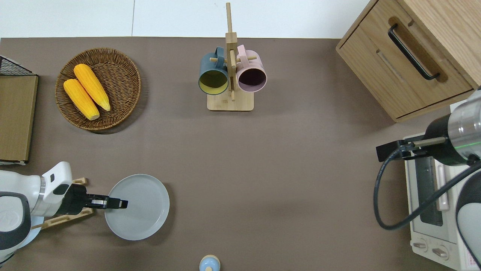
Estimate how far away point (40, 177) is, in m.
0.578
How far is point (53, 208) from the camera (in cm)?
57.7
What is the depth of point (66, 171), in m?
0.580
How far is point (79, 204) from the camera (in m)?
0.621
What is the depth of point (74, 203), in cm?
61.3
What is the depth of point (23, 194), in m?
0.529
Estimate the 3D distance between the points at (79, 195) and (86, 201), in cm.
2.4
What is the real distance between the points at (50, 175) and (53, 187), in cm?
3.9
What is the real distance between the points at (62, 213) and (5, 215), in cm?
14.3
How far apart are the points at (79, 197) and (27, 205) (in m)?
0.113
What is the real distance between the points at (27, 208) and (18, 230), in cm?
5.0
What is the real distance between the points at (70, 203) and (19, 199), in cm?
11.3
